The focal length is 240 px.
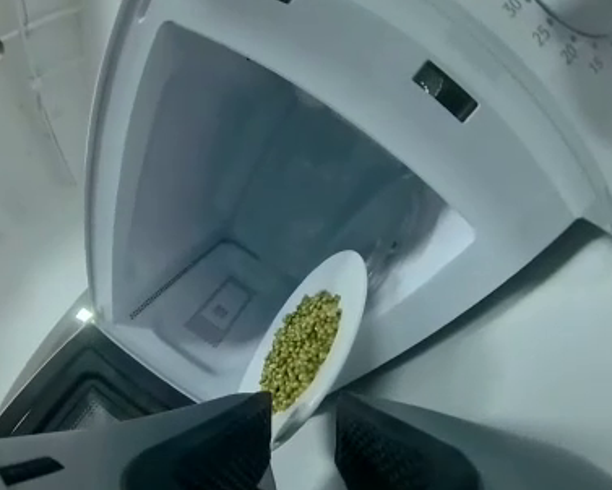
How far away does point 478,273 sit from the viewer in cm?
10.3

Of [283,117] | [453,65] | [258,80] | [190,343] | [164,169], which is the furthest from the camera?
[283,117]

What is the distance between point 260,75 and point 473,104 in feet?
0.648

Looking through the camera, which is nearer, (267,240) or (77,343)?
(77,343)

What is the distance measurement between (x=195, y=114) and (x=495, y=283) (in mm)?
223

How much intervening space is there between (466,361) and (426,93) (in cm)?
13.1

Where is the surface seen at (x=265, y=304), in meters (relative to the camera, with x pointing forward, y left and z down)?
(0.403, 0.069, 0.100)

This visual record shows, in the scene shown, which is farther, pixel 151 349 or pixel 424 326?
pixel 151 349

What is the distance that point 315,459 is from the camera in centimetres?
15.3

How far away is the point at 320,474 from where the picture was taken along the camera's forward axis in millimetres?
136

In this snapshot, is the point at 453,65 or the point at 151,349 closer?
the point at 453,65

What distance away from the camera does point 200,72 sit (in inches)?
5.30

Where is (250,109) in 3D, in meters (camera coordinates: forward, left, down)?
(0.261, 0.061, -0.155)

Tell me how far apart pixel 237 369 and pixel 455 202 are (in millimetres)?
293

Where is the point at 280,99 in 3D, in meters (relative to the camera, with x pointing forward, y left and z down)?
(0.294, 0.032, -0.186)

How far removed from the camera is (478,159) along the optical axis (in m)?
0.085

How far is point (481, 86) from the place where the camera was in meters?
0.072

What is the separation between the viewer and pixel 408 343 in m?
0.131

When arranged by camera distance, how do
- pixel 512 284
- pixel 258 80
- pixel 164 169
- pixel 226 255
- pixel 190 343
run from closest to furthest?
1. pixel 512 284
2. pixel 164 169
3. pixel 258 80
4. pixel 190 343
5. pixel 226 255

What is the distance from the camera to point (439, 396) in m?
0.111

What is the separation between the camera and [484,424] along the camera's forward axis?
0.078 metres

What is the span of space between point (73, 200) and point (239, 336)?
2481mm

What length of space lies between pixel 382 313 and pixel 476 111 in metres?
0.105
